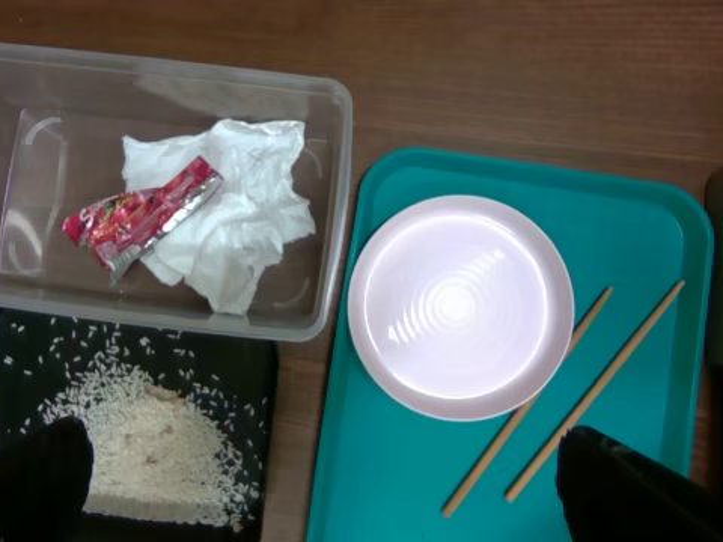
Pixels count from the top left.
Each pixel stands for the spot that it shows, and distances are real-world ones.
(1) Based on this photo, what's the distance between the point at (431, 179) and the point at (255, 330)?
Solution: 20.7 centimeters
(2) Between the point at (255, 330) and the point at (431, 179), how much farther out is the latter?
Solution: 9.5 centimeters
(3) please estimate depth for the point at (674, 304)
Solution: 44.3 centimeters
(4) Could you tell me how far apart the point at (618, 473) and the point at (476, 280) really are?
Solution: 35.7 centimeters
(5) Pick the nearer of the point at (476, 280) and the point at (618, 473).
Solution: the point at (618, 473)
